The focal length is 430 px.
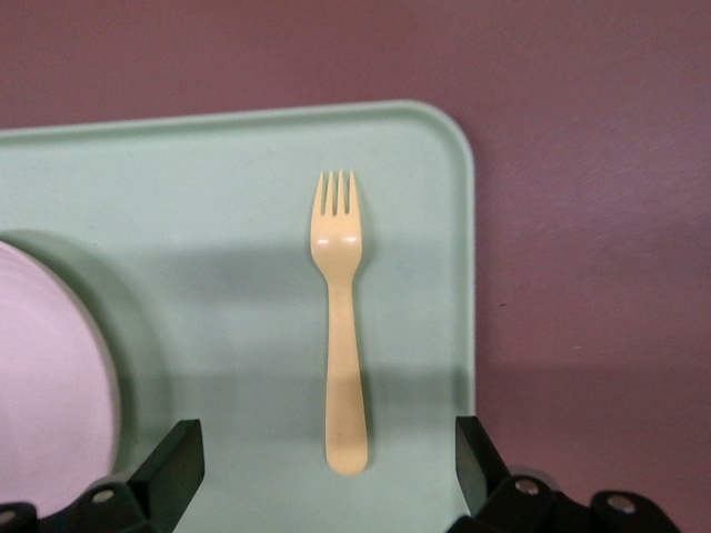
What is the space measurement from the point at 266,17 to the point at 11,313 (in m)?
0.219

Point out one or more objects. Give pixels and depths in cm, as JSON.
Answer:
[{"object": "small pale yellow plastic fork", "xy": [341, 323], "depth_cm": 21.8}]

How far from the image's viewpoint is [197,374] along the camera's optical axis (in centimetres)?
23.9

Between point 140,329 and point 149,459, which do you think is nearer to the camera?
point 149,459

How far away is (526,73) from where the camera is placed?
0.202 metres

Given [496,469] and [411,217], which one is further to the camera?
[411,217]

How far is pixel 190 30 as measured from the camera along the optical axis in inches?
8.87

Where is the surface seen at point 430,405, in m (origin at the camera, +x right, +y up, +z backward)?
(0.037, -0.070, -0.220)

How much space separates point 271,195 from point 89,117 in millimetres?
116

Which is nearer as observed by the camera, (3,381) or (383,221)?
(383,221)

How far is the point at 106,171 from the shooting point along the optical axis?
0.779 feet

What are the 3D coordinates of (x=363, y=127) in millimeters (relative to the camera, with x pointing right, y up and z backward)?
(3, 70, -213)

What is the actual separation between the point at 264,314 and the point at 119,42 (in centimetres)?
16.8

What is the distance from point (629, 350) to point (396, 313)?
0.371 feet

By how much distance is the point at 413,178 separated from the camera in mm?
212

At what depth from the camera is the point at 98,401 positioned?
24.5cm

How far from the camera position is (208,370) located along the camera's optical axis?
238 millimetres

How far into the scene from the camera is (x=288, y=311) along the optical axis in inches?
8.98
